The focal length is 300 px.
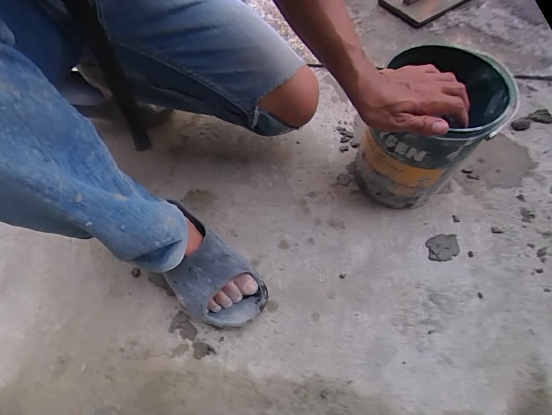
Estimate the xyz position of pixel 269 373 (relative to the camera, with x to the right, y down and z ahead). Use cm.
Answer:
(-1.0, 24.5, 44.6)

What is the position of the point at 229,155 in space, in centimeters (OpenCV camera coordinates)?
(-9.8, -10.9, 64.1)

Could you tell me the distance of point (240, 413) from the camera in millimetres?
423

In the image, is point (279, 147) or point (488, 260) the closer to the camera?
point (488, 260)

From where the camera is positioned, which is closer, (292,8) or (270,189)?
(292,8)

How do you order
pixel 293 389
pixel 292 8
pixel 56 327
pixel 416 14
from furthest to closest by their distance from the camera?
pixel 416 14, pixel 56 327, pixel 293 389, pixel 292 8

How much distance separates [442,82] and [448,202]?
27.2cm

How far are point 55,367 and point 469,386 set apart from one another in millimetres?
599

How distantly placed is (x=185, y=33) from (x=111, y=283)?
1.347ft

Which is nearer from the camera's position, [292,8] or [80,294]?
[292,8]

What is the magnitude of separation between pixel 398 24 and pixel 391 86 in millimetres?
545

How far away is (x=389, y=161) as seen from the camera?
0.47 m

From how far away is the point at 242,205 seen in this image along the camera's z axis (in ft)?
1.90

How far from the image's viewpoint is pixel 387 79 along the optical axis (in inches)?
14.69

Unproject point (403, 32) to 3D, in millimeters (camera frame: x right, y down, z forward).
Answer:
(322, -440, 763)

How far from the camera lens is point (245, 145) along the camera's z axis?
64.7 cm

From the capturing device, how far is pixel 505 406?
410mm

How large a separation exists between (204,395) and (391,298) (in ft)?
1.05

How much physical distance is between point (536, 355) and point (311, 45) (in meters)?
0.53

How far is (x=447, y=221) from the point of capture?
0.54m

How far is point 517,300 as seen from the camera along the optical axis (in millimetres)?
465

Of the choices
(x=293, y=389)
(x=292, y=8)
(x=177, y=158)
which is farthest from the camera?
(x=177, y=158)

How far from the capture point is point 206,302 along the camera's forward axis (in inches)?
17.68
